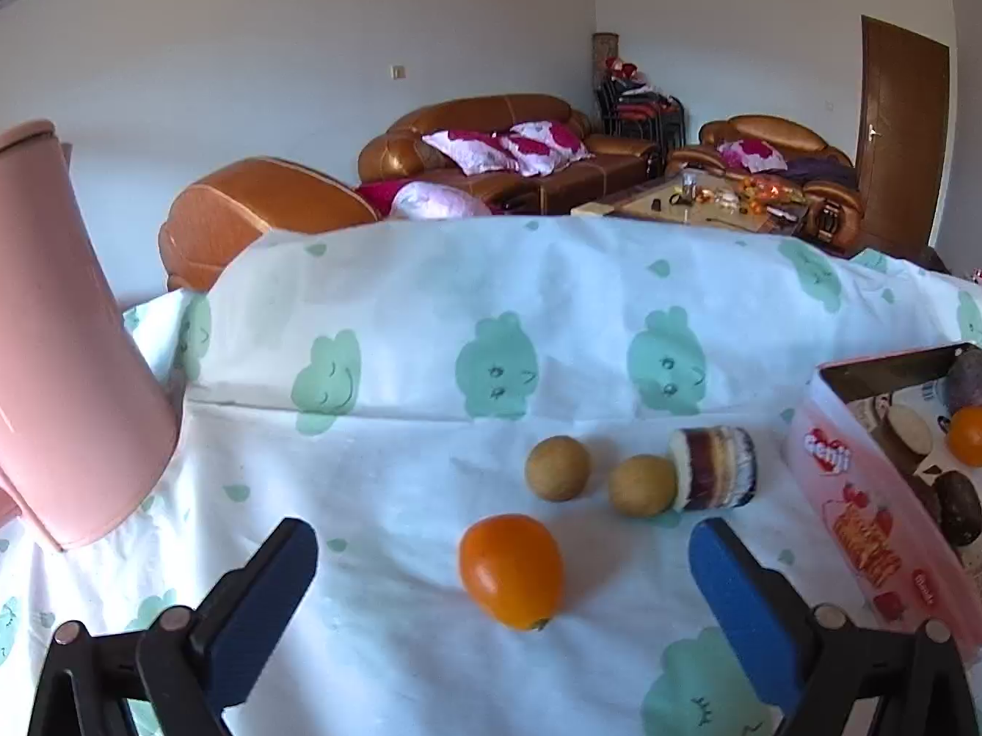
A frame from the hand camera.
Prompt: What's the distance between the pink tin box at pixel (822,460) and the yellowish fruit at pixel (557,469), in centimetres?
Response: Around 11.8 centimetres, point to point.

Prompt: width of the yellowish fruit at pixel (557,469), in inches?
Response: Roughly 1.0 inches.

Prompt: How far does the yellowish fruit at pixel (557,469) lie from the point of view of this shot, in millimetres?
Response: That's 172 millimetres.

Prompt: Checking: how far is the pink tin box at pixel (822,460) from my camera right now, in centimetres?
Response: It's about 15.7 centimetres away.

